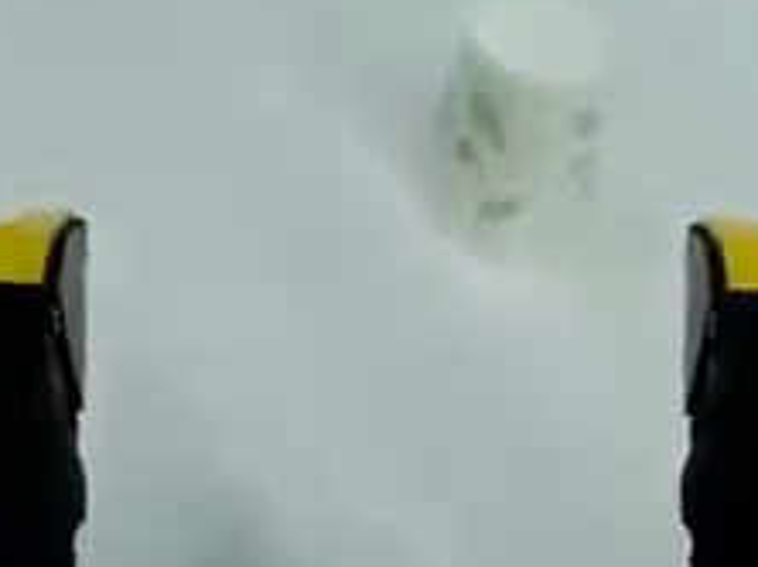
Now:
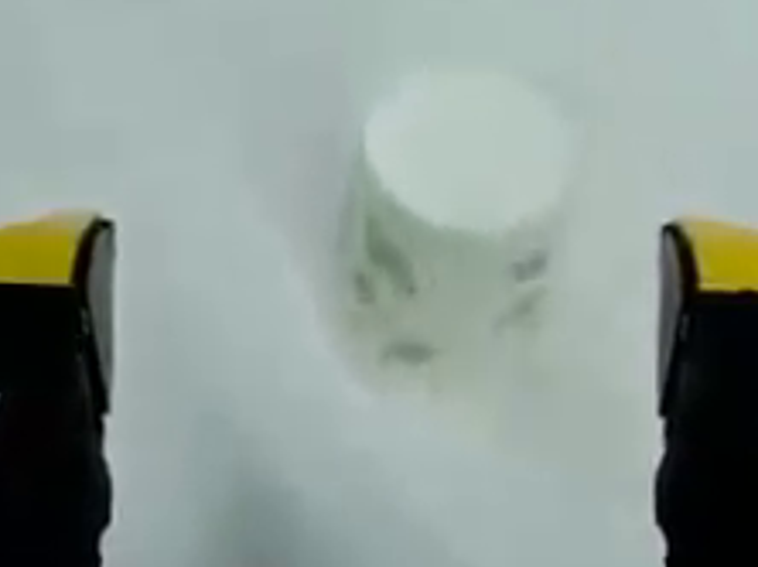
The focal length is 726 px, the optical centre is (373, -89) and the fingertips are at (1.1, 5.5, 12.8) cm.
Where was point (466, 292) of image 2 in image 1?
[540, 143]
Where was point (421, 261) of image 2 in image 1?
[510, 116]
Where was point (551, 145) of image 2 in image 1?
[596, 49]
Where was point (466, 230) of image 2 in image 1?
[543, 83]
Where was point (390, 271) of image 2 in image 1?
[487, 129]
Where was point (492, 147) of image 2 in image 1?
[555, 38]
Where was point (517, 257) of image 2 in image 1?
[576, 110]
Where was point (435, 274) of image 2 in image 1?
[519, 128]
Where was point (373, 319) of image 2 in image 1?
[471, 179]
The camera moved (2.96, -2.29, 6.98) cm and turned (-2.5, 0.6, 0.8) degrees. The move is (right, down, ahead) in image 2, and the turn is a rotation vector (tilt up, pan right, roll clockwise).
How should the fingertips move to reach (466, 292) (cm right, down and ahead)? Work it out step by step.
Match in image 1: (540, 143)
Lens distortion: too large to triangulate
Estimated depth ≈ 14.2 cm
Right of the camera ≈ 2.0 cm
Down from the camera ≈ 8.3 cm
From the fingertips = (right, down, depth) - fingertips = (2.0, 8.3, 14.2) - (1.1, 5.5, 12.8) = (0.9, 2.8, 1.4) cm
If I closed now, would that point be between the fingertips? no
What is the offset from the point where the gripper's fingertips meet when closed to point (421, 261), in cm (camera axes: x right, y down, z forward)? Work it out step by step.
Match in image 1: (510, 116)
Lens distortion: too large to triangulate
Estimated depth ≈ 14.0 cm
Right of the camera ≈ 1.0 cm
Down from the camera ≈ 7.4 cm
From the fingertips = (right, down, depth) - fingertips = (1.0, 7.4, 14.0) - (1.1, 5.5, 12.8) = (-0.1, 1.9, 1.2) cm
If I closed now, would that point be between the fingertips? no
